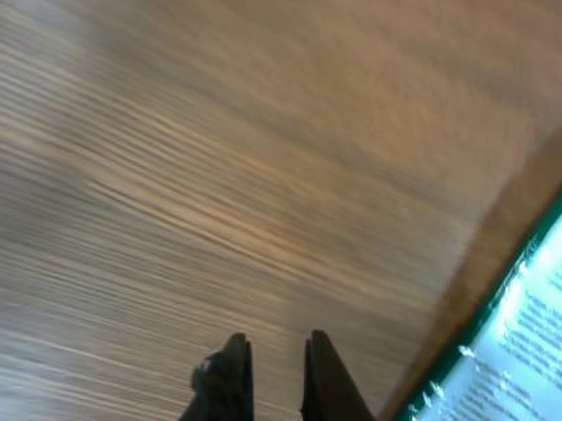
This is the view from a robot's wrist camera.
**Depth reading at the point at (383, 219)?**
6.9 inches

**How far is the point at (536, 136) from me, looking through this camera?**
7.2 inches

**Based on this photo, what's the distance between the point at (383, 219) and the point at (421, 313)?**
1.8 inches

